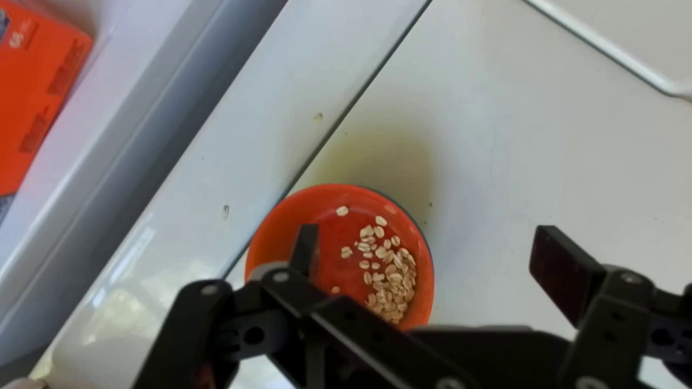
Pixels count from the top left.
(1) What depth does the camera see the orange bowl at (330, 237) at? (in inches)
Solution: 11.3
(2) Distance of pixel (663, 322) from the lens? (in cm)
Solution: 11.1
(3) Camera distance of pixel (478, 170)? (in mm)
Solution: 286
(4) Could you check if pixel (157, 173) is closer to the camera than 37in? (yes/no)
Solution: Yes.
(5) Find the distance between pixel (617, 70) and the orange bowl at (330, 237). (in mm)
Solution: 231
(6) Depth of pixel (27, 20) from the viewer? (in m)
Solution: 0.265
